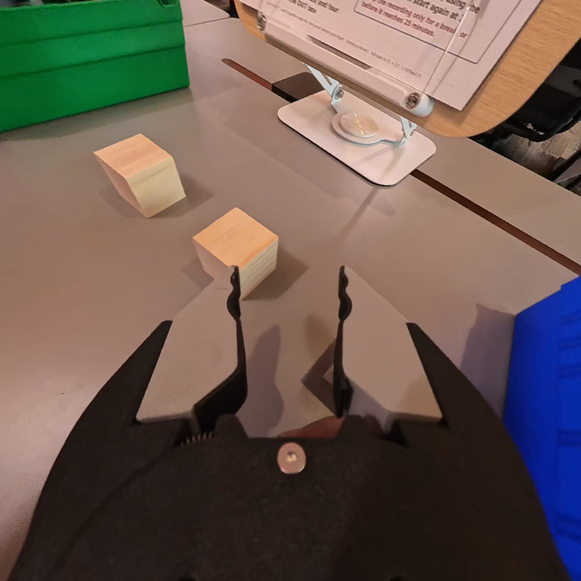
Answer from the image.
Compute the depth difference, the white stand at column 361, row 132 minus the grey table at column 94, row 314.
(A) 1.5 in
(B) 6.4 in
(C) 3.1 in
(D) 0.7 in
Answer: (B) 6.4 in
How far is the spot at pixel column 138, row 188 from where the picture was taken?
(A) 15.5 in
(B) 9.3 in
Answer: (B) 9.3 in
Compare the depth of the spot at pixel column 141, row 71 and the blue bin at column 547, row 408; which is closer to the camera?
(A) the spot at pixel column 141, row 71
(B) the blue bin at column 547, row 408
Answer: (B) the blue bin at column 547, row 408
